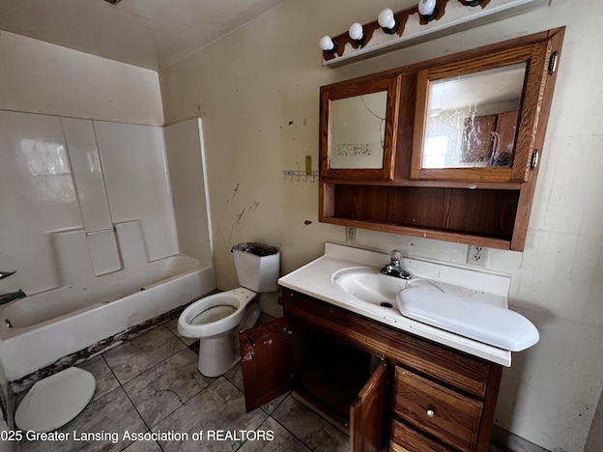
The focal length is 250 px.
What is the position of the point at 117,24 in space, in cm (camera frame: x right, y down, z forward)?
(-120, -132, 160)

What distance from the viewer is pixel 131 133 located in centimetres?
229

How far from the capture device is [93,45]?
1.86 meters

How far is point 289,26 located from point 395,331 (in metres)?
1.69

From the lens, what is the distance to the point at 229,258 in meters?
2.21

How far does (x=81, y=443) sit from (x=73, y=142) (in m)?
2.08

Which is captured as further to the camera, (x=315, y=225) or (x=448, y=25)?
(x=315, y=225)

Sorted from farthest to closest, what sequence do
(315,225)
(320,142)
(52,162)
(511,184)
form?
1. (52,162)
2. (315,225)
3. (320,142)
4. (511,184)

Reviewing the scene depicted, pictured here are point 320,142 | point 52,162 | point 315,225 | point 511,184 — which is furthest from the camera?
point 52,162

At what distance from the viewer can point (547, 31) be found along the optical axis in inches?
28.6

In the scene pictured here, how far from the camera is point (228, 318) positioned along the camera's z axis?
157cm

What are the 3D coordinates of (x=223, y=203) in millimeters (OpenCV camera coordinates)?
(-667, -197, 2109)

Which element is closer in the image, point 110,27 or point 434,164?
point 434,164

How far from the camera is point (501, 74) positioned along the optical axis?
0.82 meters

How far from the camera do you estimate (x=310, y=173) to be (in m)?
1.50

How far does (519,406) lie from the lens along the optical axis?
1089mm

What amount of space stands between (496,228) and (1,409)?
7.83 ft

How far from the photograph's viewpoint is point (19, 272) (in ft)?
6.05

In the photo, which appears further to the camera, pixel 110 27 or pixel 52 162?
pixel 52 162

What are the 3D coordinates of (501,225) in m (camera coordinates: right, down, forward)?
(0.80, 0.00, 0.98)

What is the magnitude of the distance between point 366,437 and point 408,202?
3.20ft

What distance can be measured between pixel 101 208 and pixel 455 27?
274 centimetres

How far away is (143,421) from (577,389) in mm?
2025
